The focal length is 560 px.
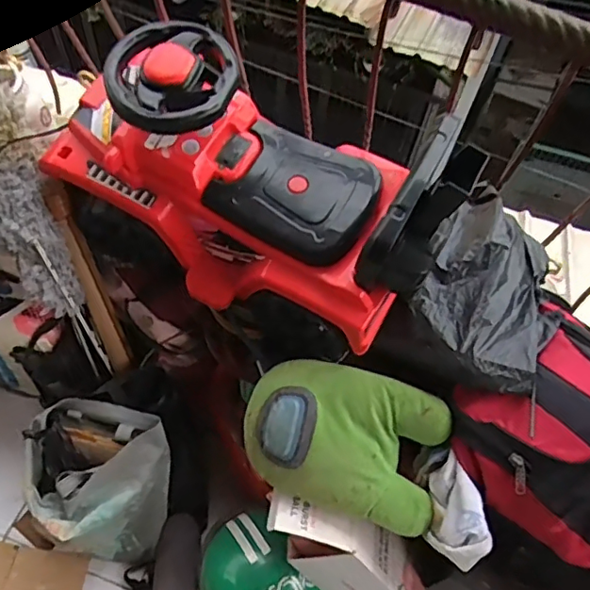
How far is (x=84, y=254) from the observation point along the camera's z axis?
1.004 metres

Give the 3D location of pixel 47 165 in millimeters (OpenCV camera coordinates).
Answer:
(-412, -216, 927)

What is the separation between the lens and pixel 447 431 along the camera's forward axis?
84.2cm

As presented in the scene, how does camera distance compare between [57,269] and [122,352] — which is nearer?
[57,269]

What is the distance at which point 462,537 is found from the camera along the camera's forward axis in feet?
2.662

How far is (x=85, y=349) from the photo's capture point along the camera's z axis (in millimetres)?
1069

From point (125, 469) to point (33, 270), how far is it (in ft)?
1.290

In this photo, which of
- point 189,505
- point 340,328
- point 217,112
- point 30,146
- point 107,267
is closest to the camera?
point 217,112

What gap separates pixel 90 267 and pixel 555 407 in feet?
2.659

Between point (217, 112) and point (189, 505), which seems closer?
point (217, 112)

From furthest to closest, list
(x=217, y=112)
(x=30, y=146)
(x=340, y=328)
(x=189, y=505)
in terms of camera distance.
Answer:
(x=189, y=505)
(x=30, y=146)
(x=340, y=328)
(x=217, y=112)

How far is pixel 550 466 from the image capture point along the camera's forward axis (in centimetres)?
78.9

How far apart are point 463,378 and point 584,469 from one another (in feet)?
0.670

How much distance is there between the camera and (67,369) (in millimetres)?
1082

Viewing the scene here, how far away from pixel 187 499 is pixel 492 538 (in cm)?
63.7

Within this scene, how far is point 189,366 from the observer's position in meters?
1.106

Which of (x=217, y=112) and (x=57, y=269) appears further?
(x=57, y=269)

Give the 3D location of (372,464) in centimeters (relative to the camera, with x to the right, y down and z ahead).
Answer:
(11.9, 25.8, 85.0)

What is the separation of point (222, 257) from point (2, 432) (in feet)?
2.597

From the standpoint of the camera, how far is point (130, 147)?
846 mm

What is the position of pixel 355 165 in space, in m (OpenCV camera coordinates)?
(0.095, -0.203, 0.873)

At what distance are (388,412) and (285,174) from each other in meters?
0.397

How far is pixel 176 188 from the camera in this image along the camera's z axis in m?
0.855
